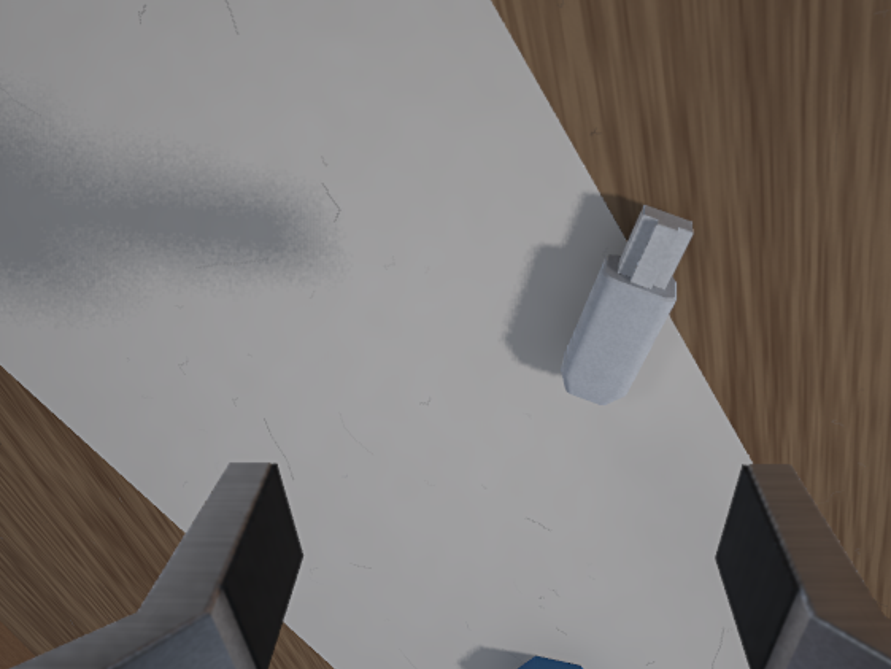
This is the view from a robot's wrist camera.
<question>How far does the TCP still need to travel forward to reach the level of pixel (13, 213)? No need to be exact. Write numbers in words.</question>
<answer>five inches</answer>
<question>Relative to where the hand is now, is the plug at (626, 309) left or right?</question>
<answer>right</answer>
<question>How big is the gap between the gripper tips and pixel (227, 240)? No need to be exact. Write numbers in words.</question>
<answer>five inches</answer>
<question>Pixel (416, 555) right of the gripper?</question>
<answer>nope</answer>
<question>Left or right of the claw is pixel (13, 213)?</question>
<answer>left</answer>
